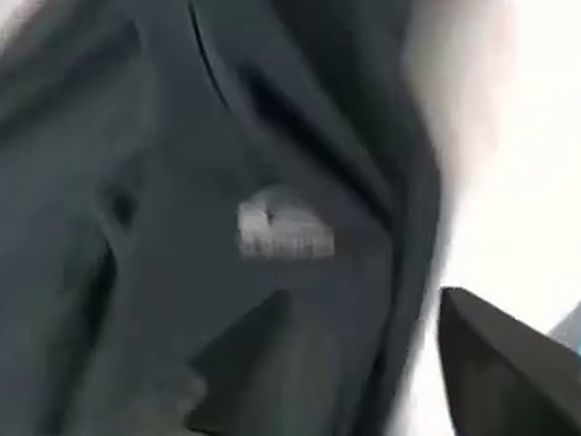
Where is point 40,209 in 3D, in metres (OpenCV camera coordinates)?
(-0.142, -0.005, 0.350)

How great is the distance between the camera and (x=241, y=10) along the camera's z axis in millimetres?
196

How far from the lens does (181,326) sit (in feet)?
0.851

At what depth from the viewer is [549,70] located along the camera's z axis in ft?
0.768

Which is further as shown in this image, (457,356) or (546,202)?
(546,202)

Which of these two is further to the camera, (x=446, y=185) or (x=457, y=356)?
(x=446, y=185)

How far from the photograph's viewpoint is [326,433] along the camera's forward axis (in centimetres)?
20.6

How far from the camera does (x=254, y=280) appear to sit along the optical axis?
0.818 feet

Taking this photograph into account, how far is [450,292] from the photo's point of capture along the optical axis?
0.106 meters

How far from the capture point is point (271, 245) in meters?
0.248

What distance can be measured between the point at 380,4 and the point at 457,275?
0.102m

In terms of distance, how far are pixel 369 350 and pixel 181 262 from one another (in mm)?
98

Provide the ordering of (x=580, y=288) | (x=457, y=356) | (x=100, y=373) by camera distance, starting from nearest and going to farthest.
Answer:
1. (x=457, y=356)
2. (x=580, y=288)
3. (x=100, y=373)

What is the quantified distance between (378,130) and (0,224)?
25.3 cm

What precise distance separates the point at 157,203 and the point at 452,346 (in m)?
0.213

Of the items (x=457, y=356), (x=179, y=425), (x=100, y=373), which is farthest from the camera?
(x=100, y=373)

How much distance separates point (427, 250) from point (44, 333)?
0.641 ft

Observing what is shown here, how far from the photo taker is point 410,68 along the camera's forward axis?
0.264 metres

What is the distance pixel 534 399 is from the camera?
0.217 feet

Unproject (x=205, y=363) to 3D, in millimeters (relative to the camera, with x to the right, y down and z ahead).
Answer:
(-11, 18, 77)

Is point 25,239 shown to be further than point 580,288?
Yes

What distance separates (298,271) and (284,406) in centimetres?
15.5

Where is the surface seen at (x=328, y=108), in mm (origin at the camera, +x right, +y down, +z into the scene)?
(13, -38, 213)
